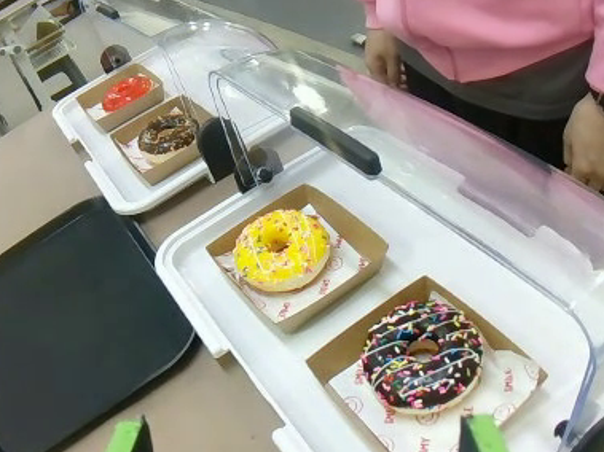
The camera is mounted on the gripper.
* **depth to the point at 129,10:** 72.0 centimeters.
* **depth of the point at 372,172:** 34.5 centimeters.
* **proximity winner the point at 195,31 vs the point at 450,253:** The point at 450,253.
* **the point at 66,145 depth:** 90.1 centimeters.
* **est. distance the point at 129,10 to the point at 195,31:** 15.8 centimeters.
* **range the point at 364,285 to the point at 450,253:** 8.7 centimeters.
* **the point at 364,285 depth:** 52.7 centimeters.
